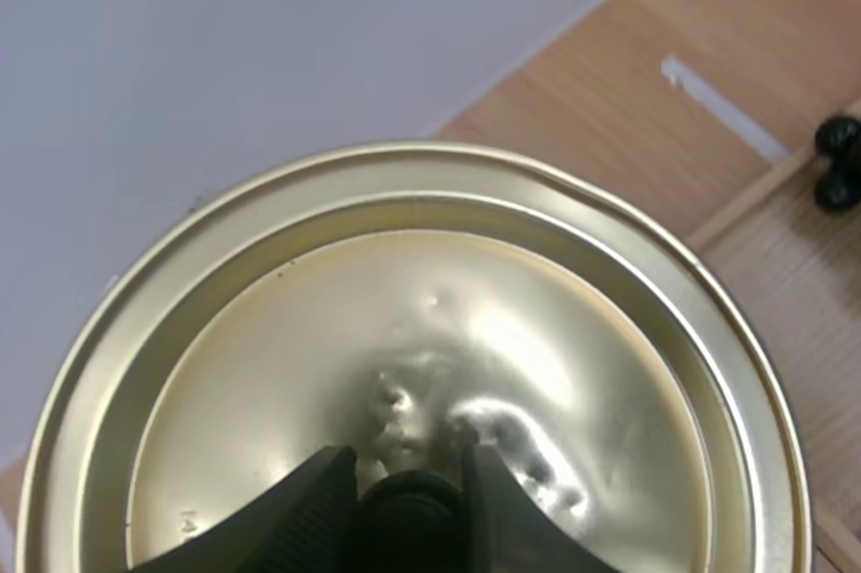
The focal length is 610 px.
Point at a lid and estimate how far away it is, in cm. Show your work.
Position in the image: (409, 304)
Edges: (70, 354), (795, 436)
Size in pixels = √((795 - 70)² + (436 - 354)²) = 730 px
Physical size ≈ 16.0 cm
Distance = focal length · physical size / size in pixels = 610 · 16.0 / 730 = 13.4 cm
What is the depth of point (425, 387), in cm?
13.9
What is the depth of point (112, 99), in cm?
38.3
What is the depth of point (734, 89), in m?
0.337
